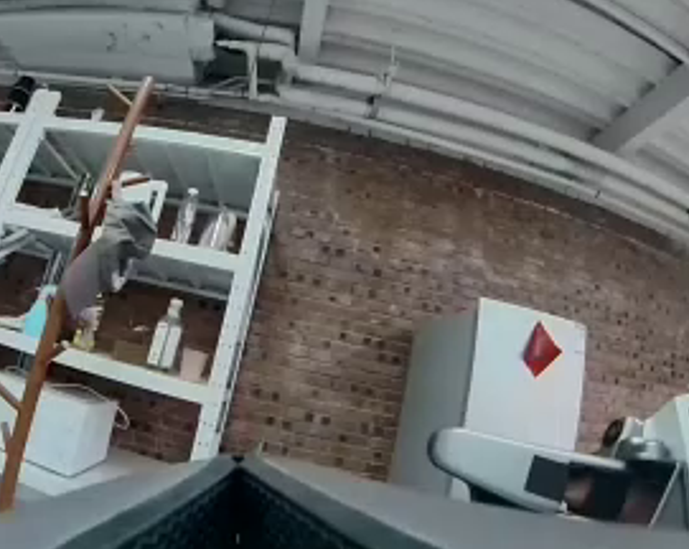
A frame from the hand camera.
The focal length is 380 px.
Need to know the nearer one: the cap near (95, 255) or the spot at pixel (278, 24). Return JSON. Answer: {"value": "cap near (95, 255)"}
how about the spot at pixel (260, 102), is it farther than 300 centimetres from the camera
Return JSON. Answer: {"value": false}
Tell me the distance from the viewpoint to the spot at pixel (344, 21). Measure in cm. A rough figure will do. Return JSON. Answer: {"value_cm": 185}
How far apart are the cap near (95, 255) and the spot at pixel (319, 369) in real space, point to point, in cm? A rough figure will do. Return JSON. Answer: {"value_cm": 137}
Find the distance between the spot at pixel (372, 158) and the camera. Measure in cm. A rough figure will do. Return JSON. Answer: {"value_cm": 217}
